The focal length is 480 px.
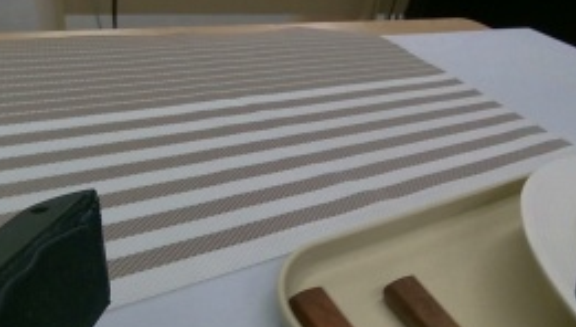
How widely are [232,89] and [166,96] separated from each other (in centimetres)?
5.1

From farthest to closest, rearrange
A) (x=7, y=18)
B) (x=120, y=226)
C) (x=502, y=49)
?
(x=7, y=18)
(x=502, y=49)
(x=120, y=226)

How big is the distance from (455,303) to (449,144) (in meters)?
0.159

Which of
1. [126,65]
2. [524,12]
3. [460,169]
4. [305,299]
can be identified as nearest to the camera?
[305,299]

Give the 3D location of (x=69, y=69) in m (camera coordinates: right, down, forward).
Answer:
(-0.156, -0.066, 0.347)

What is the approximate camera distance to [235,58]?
1.355 feet

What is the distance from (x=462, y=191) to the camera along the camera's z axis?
292 mm

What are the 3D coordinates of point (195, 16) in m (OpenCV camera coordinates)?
(-0.302, -0.476, 1.602)

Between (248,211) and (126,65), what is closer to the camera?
(248,211)

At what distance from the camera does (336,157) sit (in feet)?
0.988

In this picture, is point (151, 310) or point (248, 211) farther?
point (248, 211)

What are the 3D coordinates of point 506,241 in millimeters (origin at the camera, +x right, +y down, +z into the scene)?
(116, 42, 251)

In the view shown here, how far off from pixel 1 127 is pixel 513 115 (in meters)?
0.378

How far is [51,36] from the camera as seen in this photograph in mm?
401

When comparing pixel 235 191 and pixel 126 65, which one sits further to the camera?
pixel 126 65

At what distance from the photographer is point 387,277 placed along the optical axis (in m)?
0.215

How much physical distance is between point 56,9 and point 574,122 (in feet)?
4.750

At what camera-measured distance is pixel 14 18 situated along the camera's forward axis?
7.430 feet

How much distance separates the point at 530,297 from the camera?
0.719ft

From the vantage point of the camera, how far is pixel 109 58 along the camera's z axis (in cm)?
37.2

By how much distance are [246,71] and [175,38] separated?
8.5 cm

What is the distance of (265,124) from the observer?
0.323 m

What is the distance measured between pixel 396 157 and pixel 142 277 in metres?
0.183
